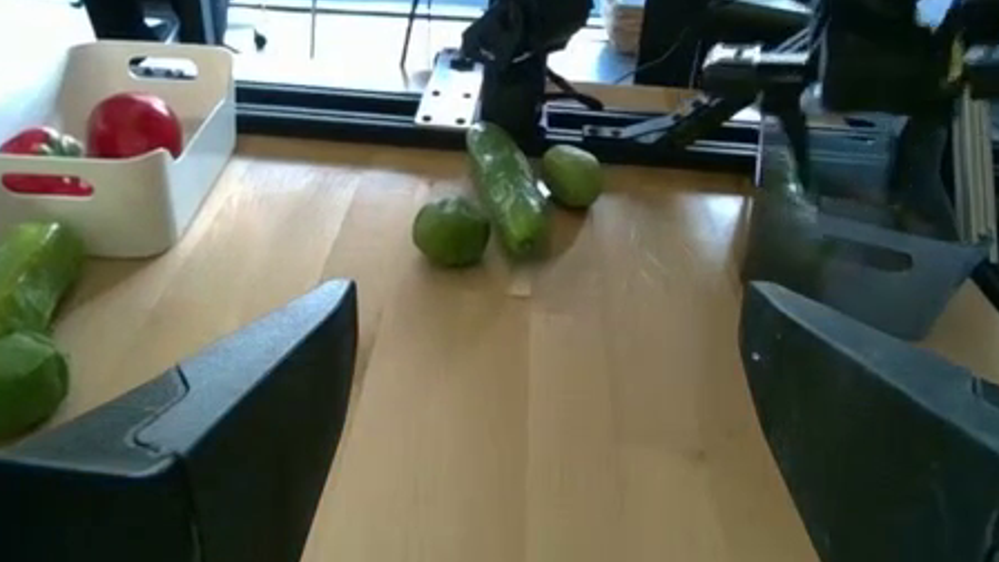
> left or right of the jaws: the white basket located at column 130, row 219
Left
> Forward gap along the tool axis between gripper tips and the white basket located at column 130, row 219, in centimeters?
33.6 cm
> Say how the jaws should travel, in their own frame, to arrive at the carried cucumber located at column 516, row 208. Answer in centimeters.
Right: 0.6 cm; down: 13.4 cm; forward: 37.8 cm
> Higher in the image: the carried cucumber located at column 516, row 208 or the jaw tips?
The carried cucumber located at column 516, row 208
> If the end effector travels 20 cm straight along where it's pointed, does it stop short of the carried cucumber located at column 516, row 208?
Yes
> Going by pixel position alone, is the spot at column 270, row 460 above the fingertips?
No
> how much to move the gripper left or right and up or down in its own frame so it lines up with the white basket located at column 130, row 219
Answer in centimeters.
Left: 24.7 cm; down: 12.6 cm
